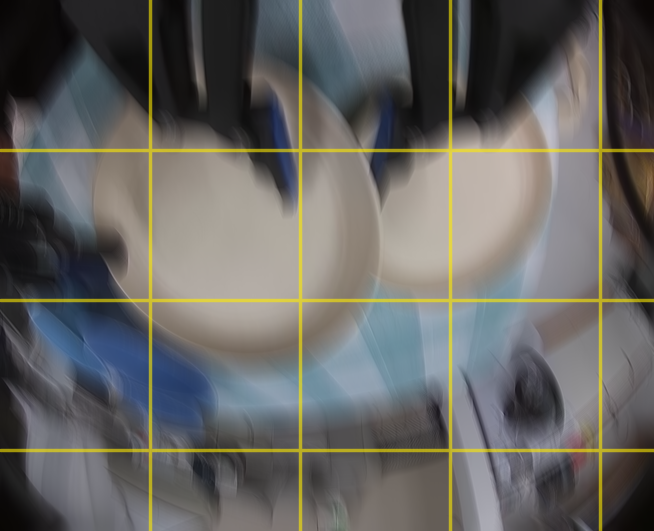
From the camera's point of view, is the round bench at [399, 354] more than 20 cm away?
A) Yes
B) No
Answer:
A)
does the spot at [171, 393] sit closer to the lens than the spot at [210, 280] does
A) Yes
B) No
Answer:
B)
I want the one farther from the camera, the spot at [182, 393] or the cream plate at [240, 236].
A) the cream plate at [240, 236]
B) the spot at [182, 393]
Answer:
B)
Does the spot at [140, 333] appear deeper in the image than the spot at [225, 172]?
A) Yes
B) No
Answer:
A)
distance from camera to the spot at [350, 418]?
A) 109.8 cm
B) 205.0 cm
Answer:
A)
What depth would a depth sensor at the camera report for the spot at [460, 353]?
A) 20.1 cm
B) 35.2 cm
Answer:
B)
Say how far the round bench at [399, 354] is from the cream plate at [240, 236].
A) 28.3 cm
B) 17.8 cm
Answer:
A)
